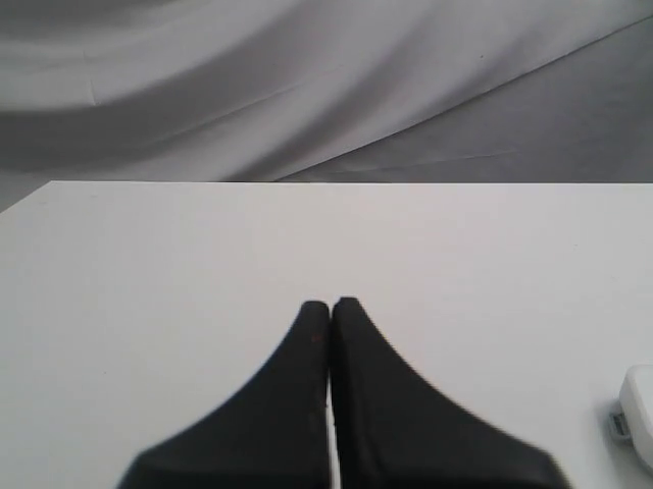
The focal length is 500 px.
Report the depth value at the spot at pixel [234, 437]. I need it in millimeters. 63 mm.
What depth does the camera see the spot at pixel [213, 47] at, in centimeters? 95.1 cm.
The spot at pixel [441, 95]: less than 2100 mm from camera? Yep.
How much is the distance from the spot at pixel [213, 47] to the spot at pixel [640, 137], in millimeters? 894 mm.
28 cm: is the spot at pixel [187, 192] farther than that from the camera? Yep.
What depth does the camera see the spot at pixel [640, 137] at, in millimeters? 1070 mm.
